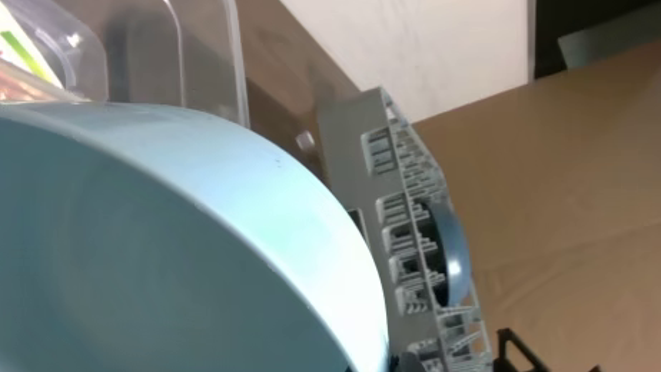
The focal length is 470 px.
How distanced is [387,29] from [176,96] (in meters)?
0.613

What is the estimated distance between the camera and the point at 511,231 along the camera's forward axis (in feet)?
3.463

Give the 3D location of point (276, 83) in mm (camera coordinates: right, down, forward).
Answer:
(-63, -123, 578)

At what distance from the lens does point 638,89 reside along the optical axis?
999 millimetres

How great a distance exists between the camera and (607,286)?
0.952 meters

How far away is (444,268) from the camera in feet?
2.442

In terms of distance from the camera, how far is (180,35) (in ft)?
0.885

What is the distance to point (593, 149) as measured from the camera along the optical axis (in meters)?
1.015

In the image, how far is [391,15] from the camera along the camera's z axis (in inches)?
30.29

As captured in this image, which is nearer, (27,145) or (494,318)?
(27,145)

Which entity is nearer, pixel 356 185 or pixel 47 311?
pixel 47 311

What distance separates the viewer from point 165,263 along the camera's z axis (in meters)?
0.131

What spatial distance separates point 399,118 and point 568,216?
510 millimetres

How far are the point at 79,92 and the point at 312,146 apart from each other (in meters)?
0.341

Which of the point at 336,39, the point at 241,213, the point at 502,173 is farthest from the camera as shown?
the point at 502,173

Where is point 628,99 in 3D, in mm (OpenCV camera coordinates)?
(683, -200, 1004)

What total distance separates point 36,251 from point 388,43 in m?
0.787

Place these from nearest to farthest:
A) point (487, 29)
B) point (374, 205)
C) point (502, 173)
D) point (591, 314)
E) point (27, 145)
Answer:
point (27, 145), point (374, 205), point (487, 29), point (591, 314), point (502, 173)

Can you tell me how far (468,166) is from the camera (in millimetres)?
1121

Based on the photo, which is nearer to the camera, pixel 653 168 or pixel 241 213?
pixel 241 213

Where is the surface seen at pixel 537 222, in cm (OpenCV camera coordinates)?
(48.2, 8.4, 103.5)

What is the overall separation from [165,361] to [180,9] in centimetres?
19.8

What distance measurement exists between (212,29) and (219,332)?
0.184m
